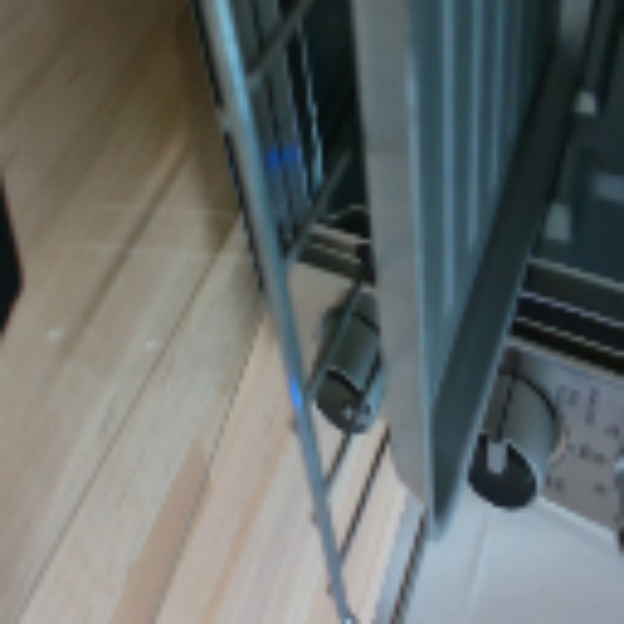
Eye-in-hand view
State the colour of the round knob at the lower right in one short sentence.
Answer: The knob is grey with a dark, nearly black front.
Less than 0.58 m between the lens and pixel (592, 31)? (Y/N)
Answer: Y
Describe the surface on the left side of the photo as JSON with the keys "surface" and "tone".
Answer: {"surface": "wood planks", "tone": "light"}
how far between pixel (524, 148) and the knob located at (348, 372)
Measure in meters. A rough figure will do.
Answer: 0.09 m
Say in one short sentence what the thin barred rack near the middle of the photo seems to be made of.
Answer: It seems to be made of metal wire.
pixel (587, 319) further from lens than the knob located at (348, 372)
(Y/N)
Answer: N
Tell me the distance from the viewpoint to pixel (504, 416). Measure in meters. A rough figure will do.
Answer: 0.22 m
